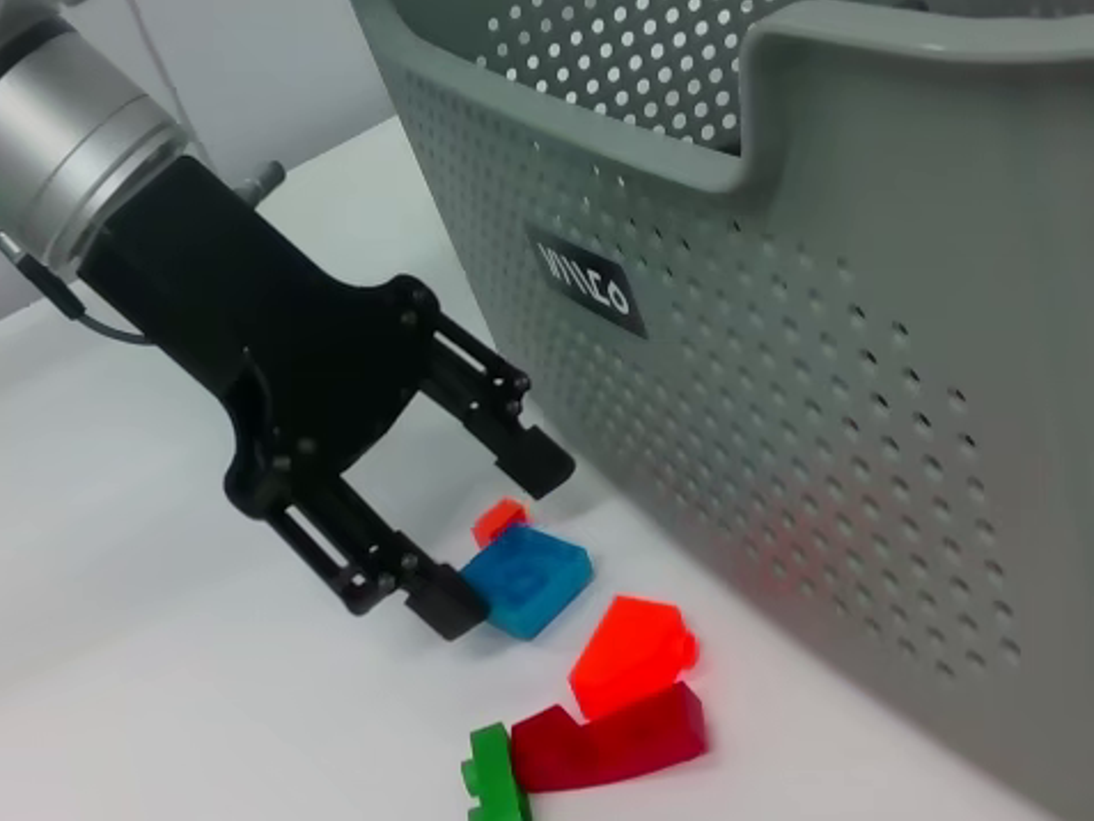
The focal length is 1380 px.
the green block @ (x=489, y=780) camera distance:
33.3 centimetres
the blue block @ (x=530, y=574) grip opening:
2.9 centimetres
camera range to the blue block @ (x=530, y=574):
39.4 centimetres
